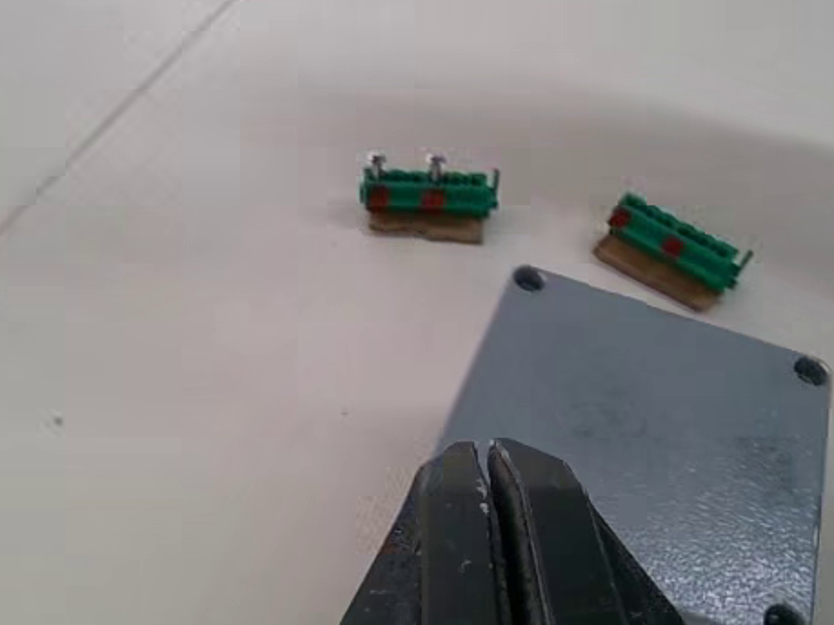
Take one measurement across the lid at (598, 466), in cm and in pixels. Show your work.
True span ≈ 7.3 cm
Edges: (450, 418), (818, 538)
Apparent span = √((818 − 450)² + (538 − 418)²) = 387 px
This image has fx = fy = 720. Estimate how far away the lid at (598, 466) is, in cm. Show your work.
Depth = focal length × true span / apparent span = 720 × 7.3 / 387 = 13.6 cm
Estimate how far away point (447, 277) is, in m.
0.231
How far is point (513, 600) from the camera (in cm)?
6.6
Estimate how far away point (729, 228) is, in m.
0.250
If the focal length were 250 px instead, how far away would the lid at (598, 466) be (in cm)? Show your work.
Depth = focal length × true span / apparent span = 250 × 7.3 / 387 = 4.7 cm
